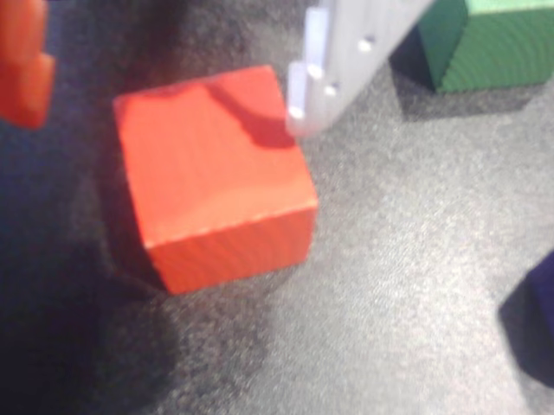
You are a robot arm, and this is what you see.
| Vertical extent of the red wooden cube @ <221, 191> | 0.030 m |
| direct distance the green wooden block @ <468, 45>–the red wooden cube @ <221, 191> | 0.069 m |
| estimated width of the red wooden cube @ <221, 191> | 0.031 m |
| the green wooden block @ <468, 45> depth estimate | 0.128 m |
